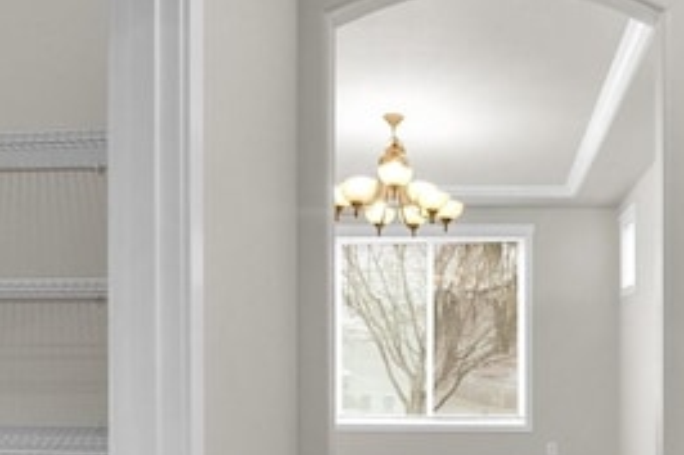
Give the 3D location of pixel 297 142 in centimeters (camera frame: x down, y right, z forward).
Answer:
(-22, -11, 238)

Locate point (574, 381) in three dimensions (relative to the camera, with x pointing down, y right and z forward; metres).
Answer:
(1.36, 2.06, 7.23)

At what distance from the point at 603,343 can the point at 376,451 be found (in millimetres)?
2250

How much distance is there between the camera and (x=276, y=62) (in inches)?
86.6

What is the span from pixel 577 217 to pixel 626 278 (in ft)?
2.62

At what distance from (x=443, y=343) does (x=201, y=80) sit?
6.28 meters

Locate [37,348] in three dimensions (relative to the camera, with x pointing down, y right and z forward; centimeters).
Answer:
(35, -83, 251)

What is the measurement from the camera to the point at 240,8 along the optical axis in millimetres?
1927

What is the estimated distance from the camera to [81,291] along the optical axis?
93.7 inches

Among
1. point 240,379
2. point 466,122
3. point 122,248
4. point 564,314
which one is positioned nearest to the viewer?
point 122,248

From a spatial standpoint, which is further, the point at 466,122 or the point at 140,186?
the point at 466,122

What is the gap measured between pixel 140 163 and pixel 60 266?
111 cm

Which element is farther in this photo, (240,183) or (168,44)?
(240,183)

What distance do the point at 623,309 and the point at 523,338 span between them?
3.10 feet

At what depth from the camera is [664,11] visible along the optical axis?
7.36 feet

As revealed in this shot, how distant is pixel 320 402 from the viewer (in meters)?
2.31

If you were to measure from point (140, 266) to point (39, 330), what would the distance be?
1.13 m

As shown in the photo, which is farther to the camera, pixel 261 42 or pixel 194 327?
pixel 261 42

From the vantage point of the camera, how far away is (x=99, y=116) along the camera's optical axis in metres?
2.62

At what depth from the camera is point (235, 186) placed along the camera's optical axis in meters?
1.84

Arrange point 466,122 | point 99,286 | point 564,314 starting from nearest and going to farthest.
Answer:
1. point 99,286
2. point 466,122
3. point 564,314

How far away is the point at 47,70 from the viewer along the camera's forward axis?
264 cm

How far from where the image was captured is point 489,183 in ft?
23.6
